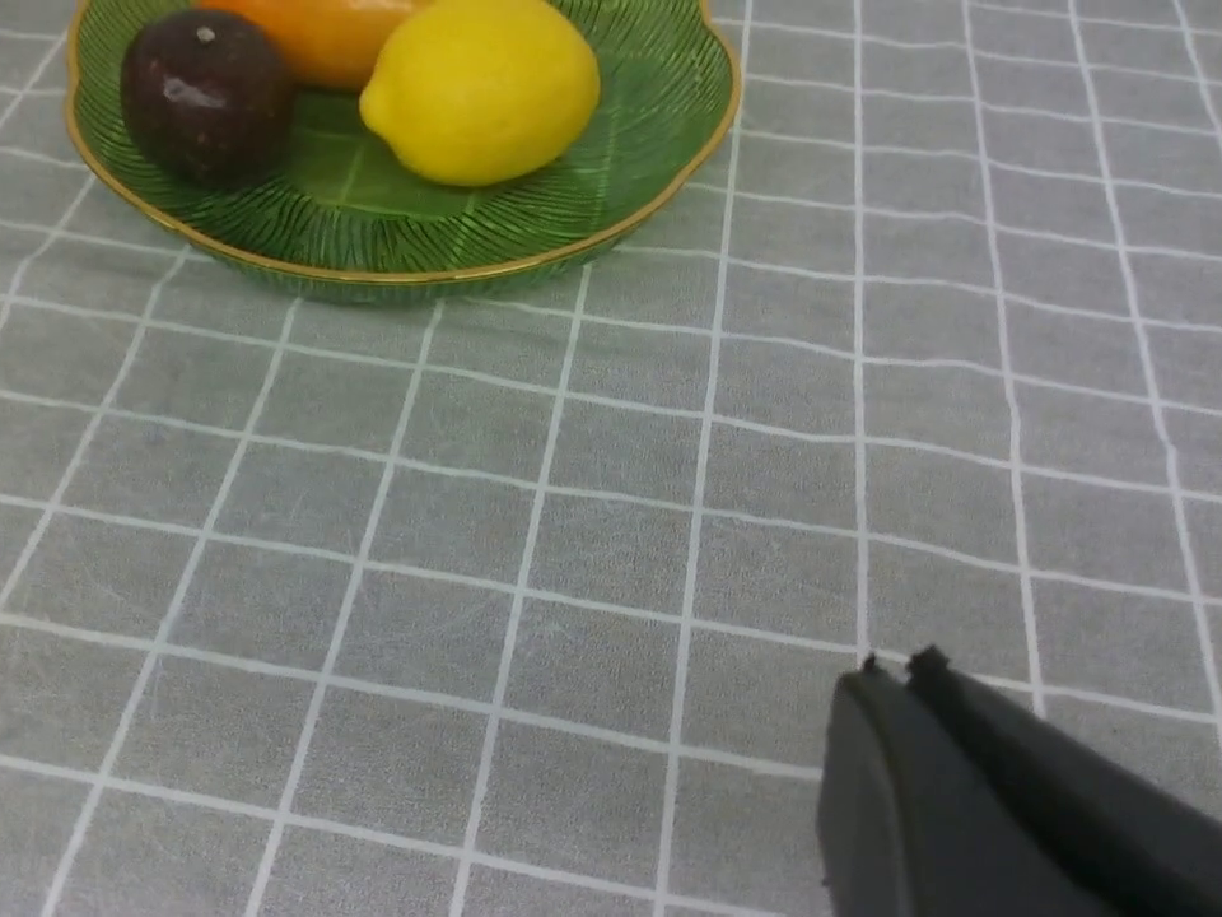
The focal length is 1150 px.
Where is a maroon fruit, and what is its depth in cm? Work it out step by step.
Position in the image: (208, 87)
Edges: (121, 97), (294, 97)
Span in the image = 294 - 121 = 173 px
Real span ~ 6.0 cm
Distance = focal length * real span / span in the image = 1150 * 6.0 / 173 = 39.9 cm
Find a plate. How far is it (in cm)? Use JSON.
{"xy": [344, 233], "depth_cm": 42.4}
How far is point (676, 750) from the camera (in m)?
0.309
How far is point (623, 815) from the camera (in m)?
0.298
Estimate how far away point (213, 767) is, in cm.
30.3
